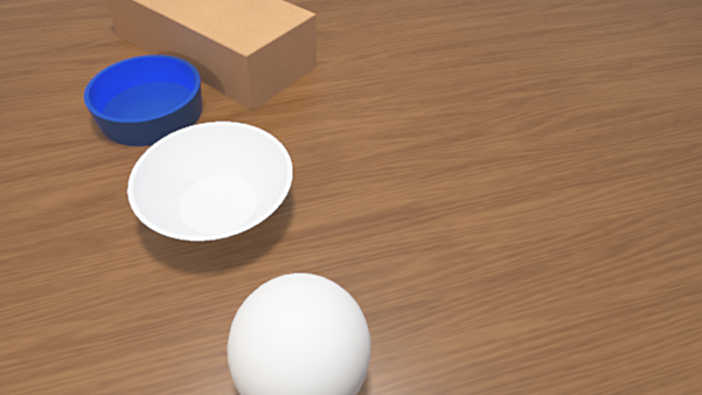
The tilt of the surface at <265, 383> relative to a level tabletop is 57 deg.
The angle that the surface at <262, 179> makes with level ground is 48 deg.
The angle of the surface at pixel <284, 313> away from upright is 81 deg.
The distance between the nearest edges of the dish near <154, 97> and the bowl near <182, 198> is 2.9 cm.
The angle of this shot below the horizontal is 49 deg.
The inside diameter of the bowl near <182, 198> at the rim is 9.5 cm.
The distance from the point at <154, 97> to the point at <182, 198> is 12.1 cm.
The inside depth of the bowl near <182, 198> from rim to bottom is 2.7 cm.
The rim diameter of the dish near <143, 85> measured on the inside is 8.1 cm.
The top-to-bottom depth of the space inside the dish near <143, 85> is 2.3 cm.
